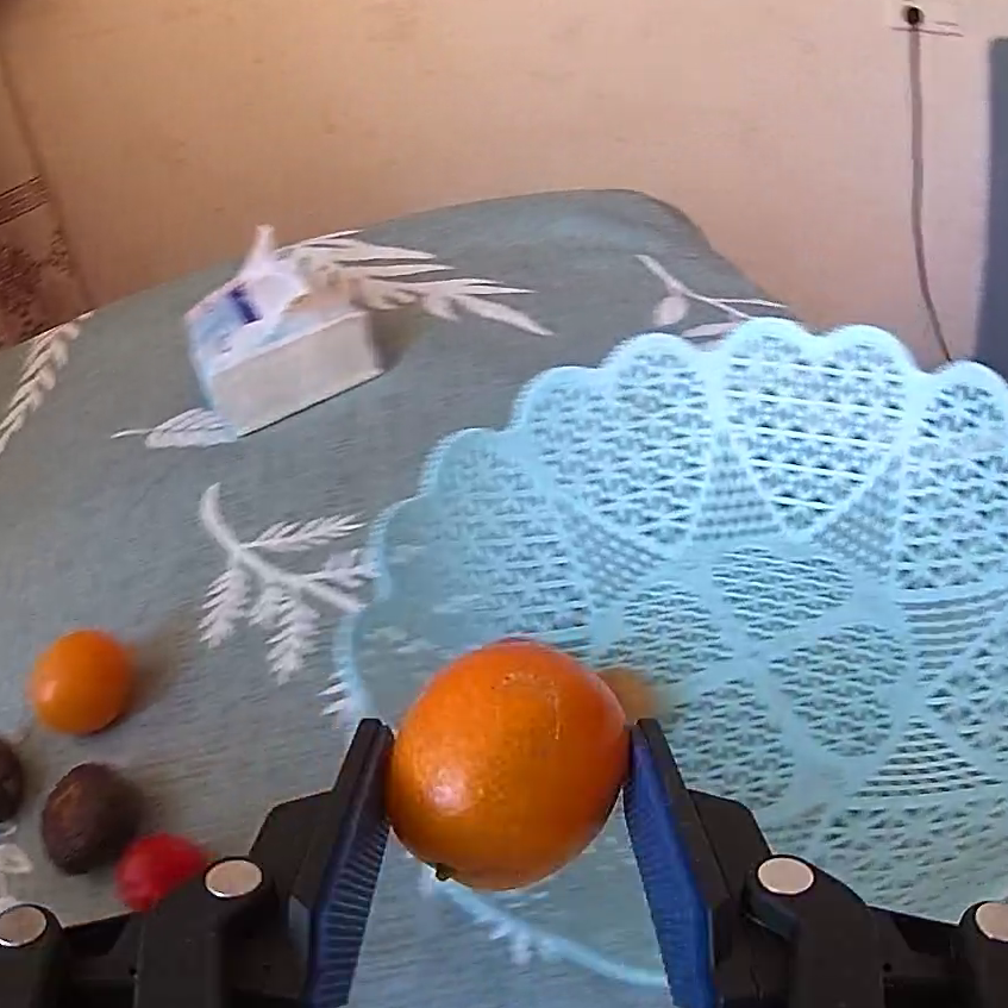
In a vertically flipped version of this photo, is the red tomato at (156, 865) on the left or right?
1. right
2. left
2
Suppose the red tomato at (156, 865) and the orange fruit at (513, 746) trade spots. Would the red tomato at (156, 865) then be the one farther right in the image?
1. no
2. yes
2
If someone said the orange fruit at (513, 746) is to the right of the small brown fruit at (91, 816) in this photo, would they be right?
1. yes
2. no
1
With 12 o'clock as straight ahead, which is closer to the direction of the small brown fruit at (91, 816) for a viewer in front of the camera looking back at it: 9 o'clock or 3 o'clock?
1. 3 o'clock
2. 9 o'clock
1
